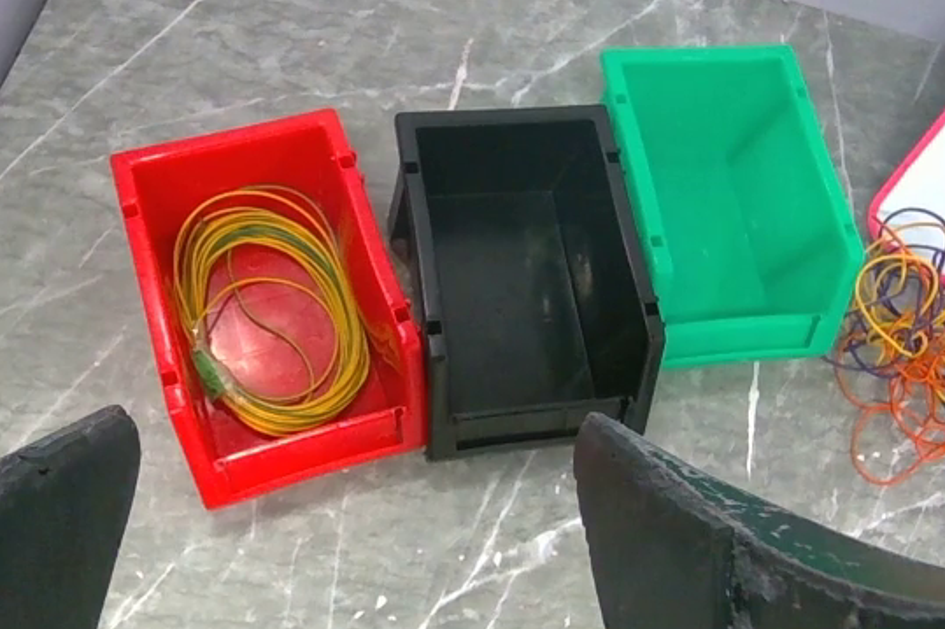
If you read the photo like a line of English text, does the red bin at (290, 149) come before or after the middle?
before
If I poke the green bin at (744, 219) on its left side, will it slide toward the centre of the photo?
no
